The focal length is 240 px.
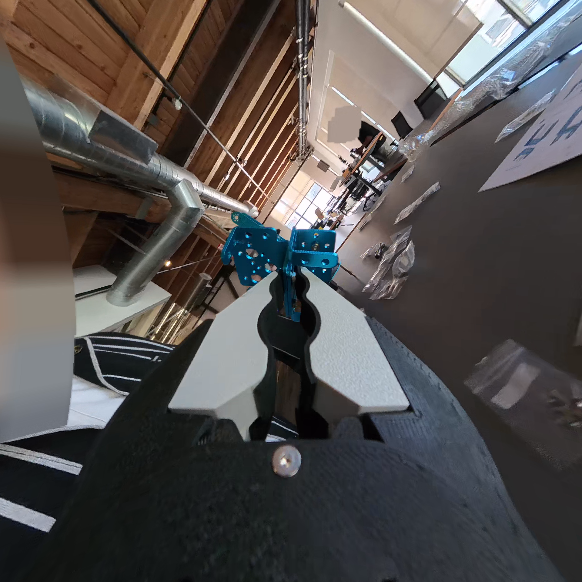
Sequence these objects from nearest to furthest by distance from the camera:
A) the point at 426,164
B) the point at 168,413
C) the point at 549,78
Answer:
the point at 168,413, the point at 549,78, the point at 426,164

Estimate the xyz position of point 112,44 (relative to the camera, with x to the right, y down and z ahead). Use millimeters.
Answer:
(-1538, -2130, 2109)

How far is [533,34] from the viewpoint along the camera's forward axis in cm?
283.0

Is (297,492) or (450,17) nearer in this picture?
(297,492)

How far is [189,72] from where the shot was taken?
3.021 meters

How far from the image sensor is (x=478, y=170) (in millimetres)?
354

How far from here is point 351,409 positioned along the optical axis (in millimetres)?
64

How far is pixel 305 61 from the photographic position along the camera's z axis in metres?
4.533

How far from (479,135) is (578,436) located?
0.506 metres

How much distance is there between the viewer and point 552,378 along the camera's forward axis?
0.430 feet

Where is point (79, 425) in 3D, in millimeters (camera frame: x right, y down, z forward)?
(-160, 102, 184)

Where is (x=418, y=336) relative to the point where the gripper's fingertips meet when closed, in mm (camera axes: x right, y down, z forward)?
(130, 59, 92)

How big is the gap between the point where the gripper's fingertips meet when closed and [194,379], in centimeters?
9.4

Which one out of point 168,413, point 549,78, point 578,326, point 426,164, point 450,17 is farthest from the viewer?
point 450,17

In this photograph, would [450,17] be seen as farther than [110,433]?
Yes

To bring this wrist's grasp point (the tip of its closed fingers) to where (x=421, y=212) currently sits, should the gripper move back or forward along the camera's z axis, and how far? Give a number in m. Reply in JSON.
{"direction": "forward", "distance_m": 0.289}

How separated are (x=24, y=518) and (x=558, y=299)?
37.8 cm

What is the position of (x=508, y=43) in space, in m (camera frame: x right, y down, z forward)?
(2.855, -3.258, 3.210)

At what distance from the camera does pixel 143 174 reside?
7.727 ft

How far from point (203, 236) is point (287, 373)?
8.280 feet

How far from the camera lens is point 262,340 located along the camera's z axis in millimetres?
93

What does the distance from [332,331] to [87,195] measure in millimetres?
2823

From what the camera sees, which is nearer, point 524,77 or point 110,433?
point 110,433

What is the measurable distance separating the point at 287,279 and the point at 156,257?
352.8 cm

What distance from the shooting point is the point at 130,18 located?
2.099m

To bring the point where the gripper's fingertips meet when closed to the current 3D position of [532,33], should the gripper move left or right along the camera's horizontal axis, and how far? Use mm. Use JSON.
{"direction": "right", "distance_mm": 2852}
